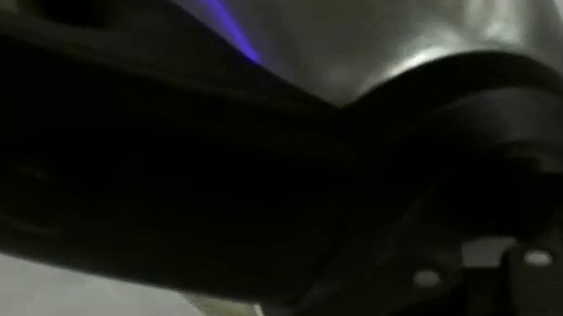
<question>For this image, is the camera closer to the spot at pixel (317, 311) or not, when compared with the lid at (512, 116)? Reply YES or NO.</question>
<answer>YES</answer>
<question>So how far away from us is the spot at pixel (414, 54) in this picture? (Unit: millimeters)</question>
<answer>It's about 153 mm away.</answer>
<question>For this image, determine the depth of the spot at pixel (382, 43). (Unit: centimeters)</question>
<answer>Looks like 15.5 cm.</answer>
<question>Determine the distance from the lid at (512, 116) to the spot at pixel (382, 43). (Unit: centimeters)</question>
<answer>Estimated: 2.9 cm.</answer>
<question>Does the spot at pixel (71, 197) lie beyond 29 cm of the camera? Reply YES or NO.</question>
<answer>NO</answer>
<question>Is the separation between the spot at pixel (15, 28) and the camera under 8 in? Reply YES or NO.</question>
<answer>YES</answer>
